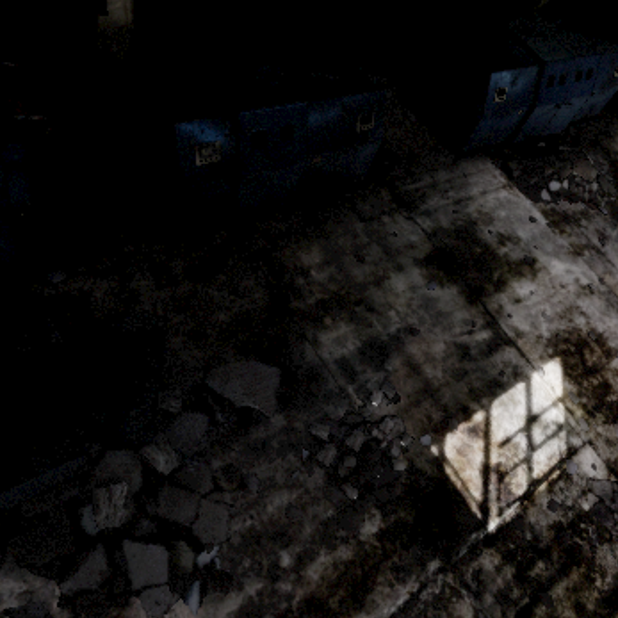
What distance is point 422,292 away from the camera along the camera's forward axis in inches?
338

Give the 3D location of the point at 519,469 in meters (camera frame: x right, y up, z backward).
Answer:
(2.78, -2.07, -7.43)

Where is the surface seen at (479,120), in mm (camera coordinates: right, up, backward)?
(3183, 3497, -9891)

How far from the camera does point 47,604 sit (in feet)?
18.6

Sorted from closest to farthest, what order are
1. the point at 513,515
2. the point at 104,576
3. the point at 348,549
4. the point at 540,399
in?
the point at 104,576, the point at 348,549, the point at 513,515, the point at 540,399

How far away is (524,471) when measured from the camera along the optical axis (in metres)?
7.44

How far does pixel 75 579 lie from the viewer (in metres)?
5.80

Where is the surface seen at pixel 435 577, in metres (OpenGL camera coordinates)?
(1.44, -2.91, -6.51)

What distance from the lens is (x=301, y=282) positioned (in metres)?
8.14

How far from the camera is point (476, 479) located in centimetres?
721

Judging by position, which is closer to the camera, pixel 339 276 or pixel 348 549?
pixel 348 549

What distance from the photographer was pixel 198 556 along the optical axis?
611cm

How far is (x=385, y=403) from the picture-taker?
24.5 ft

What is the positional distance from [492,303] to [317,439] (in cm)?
371

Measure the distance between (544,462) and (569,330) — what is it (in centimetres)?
244

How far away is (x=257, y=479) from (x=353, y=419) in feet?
4.49

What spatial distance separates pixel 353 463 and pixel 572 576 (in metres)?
2.97

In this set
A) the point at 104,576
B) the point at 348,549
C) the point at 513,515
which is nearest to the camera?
the point at 104,576

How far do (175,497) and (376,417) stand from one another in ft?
8.15

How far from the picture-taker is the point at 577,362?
28.3 feet

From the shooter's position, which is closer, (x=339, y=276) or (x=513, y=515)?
(x=513, y=515)

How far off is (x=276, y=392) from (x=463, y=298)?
3.41 meters
